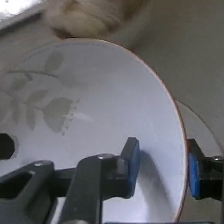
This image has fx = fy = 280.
Operator: Need depth of the point at (167, 48) from the camera. Tell me briefly.
Robot: Approximately 11.8 in.
Operator: How far back from the lens is the leaf-patterned plate at (85, 116)? Tell me briefly.
Robot: About 7.4 in from the camera.
Operator: Along the viewing direction, how far away is the point at (119, 76)? Tell me briefly.
Robot: 6.7 in.
Operator: need distance the leaf-patterned plate at (85, 116) to the point at (119, 76)
Tell me briefly.
Robot: About 1.5 in apart.
